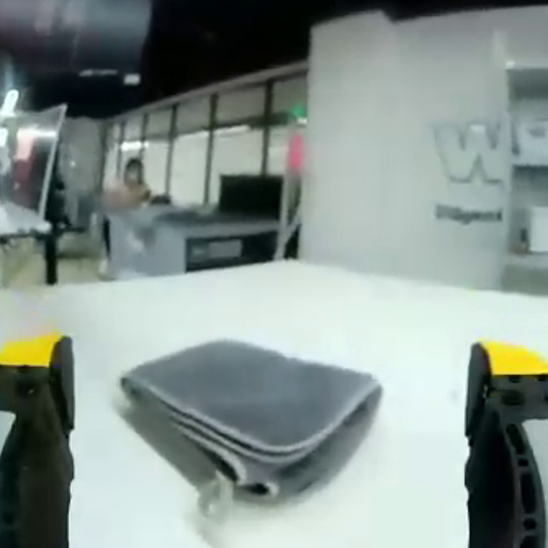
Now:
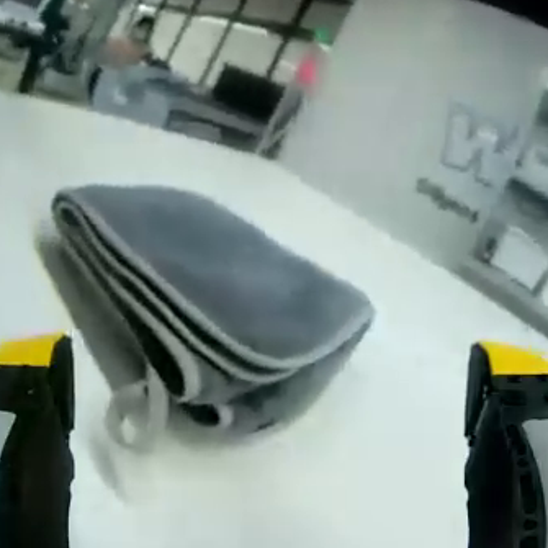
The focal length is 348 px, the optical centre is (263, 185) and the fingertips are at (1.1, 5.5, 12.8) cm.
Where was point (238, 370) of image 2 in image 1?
[270, 458]
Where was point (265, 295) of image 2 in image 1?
[281, 403]
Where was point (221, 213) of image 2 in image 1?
[243, 350]
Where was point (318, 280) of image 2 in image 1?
[322, 376]
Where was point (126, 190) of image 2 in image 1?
[167, 361]
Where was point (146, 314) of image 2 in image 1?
[203, 440]
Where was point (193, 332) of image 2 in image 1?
[235, 443]
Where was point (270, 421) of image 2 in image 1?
[309, 482]
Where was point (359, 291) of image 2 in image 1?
[356, 373]
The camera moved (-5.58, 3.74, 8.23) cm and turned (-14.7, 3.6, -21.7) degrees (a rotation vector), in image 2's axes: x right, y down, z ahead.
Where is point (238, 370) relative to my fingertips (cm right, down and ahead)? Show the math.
Same point in image 1: (270, 458)
Lens distortion: too large to triangulate
Estimated depth ≈ 12.8 cm
Right of the camera ≈ -1.0 cm
Down from the camera ≈ 7.6 cm
Offset = (right, down, depth) − fingertips = (-1.0, 7.6, 12.8) − (1.1, 5.5, 12.8) = (-2.1, 2.1, 0.0) cm
Would the fingertips close on that exact spot? no
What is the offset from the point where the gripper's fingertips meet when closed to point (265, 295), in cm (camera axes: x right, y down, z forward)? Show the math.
Same point in image 1: (281, 403)
Lens distortion: too large to triangulate
Estimated depth ≈ 18.6 cm
Right of the camera ≈ 0.1 cm
Down from the camera ≈ 6.1 cm
Offset = (right, down, depth) − fingertips = (0.1, 6.1, 18.6) − (1.1, 5.5, 12.8) = (-1.0, 0.6, 5.8) cm
Would the fingertips close on that exact spot? no
